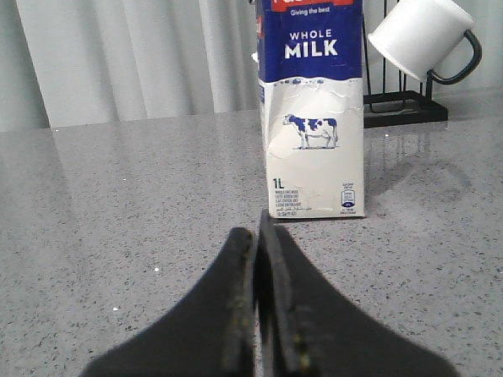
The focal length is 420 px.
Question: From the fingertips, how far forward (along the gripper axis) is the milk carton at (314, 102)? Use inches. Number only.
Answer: 7.7

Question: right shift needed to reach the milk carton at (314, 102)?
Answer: yes

